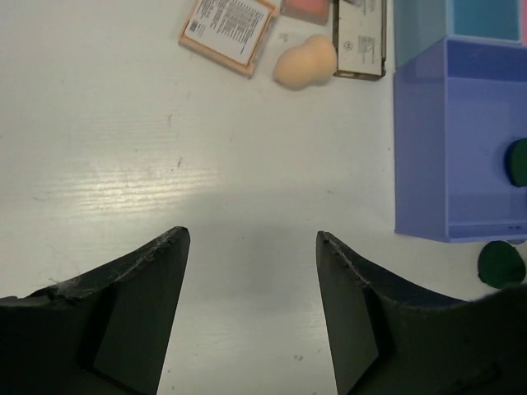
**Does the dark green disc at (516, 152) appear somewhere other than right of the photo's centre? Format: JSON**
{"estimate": "no"}

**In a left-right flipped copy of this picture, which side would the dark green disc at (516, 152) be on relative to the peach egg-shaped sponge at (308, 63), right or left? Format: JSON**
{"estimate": "left"}

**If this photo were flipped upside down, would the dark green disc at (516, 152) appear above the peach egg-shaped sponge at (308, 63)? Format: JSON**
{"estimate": "yes"}

